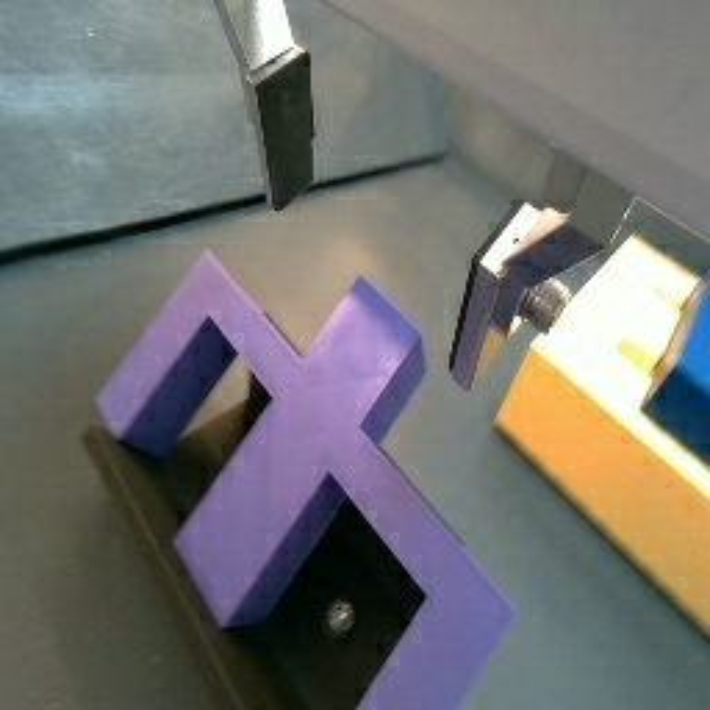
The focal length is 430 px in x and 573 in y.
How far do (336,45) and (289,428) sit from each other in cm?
40.0

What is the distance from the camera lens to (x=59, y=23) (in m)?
0.283

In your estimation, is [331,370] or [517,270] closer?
[517,270]

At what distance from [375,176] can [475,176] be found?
0.151 meters

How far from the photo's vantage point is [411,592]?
0.182 m

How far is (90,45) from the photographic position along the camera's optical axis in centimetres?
29.3

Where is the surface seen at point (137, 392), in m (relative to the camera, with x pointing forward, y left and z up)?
(0.175, 0.086, -0.012)

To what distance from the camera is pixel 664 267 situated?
1.249ft

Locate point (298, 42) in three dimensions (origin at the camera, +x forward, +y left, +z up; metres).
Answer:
(0.418, 0.048, 0.228)

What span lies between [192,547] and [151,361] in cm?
6.2

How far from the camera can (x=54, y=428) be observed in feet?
0.662

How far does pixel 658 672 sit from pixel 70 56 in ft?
1.416

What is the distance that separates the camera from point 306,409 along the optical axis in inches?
6.06

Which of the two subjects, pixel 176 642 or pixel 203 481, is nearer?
pixel 176 642

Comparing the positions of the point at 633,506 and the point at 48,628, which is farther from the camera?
the point at 633,506

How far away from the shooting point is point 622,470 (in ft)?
0.759

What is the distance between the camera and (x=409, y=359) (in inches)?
6.05

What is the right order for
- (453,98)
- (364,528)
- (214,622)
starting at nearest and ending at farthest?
(214,622) < (364,528) < (453,98)

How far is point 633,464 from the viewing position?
0.745 ft

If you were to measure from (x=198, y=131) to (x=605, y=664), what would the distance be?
1.201 feet

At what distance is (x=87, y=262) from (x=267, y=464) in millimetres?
201

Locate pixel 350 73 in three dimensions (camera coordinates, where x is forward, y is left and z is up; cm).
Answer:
(46.3, -0.4, 22.7)

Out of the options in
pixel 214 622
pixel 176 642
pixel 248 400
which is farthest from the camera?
pixel 248 400
